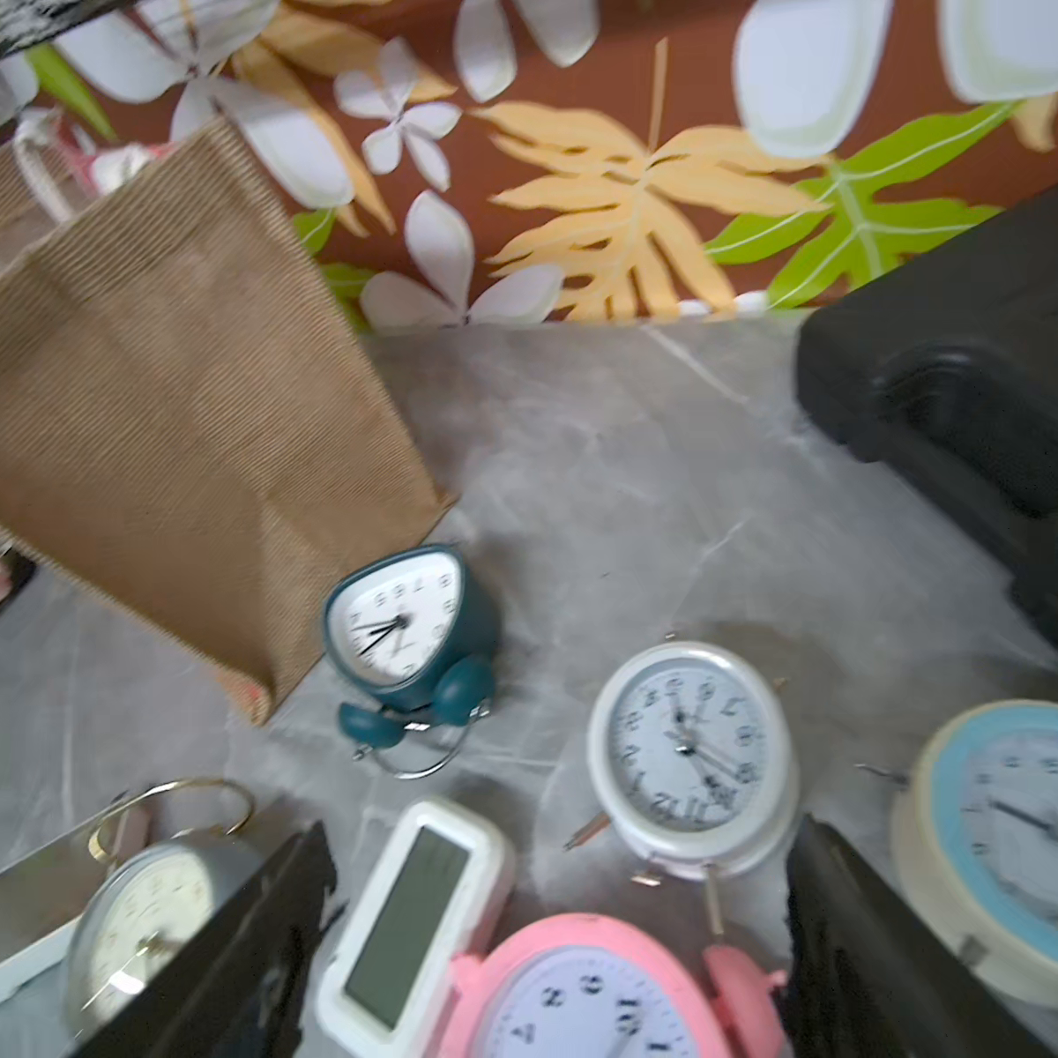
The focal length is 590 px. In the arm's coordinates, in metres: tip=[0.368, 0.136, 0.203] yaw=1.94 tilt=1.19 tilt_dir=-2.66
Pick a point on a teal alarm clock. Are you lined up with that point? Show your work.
Teal alarm clock: at (409, 614)
Spot straight below the gripper: (666, 980)
Gap right in the picture ≈ -0.119 m
Gap up in the picture ≈ 0.154 m
Picture right, in the arm's axes = (cos(yaw), sin(yaw)) = (cos(1.94), sin(1.94)) = (-0.361, 0.933)
Picture up, in the arm's axes = (-sin(yaw), cos(yaw)) = (-0.933, -0.361)
Move = gap right * picture right + gap up * picture up = -0.119 * (-0.361, 0.933) + 0.154 * (-0.933, -0.361) = (-0.101, -0.167) m
Target = tip + move = (0.368, 0.136) + (-0.101, -0.167) = (0.267, -0.031) m
Distance to move = sqrt((-0.101)^2 + (-0.167)^2) = 0.195 m
Lined up (within 0.02 m)? 0.195 >= 0.02, so no
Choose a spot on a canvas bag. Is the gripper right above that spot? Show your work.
Canvas bag: at (127, 387)
Spot straight below the gripper: (666, 980)
Gap right in the picture ≈ -0.194 m
Gap up in the picture ≈ 0.190 m
Picture right, in the arm's axes = (cos(yaw), sin(yaw)) = (cos(1.94), sin(1.94)) = (-0.361, 0.933)
Picture up, in the arm's axes = (-sin(yaw), cos(yaw)) = (-0.933, -0.361)
Move = gap right * picture right + gap up * picture up = -0.194 * (-0.361, 0.933) + 0.190 * (-0.933, -0.361) = (-0.107, -0.250) m
Target = tip + move = (0.368, 0.136) + (-0.107, -0.250) = (0.261, -0.114) m
Distance to move = sqrt((-0.107)^2 + (-0.250)^2) = 0.272 m
Lined up (within 0.02 m)? 0.272 >= 0.02, so no
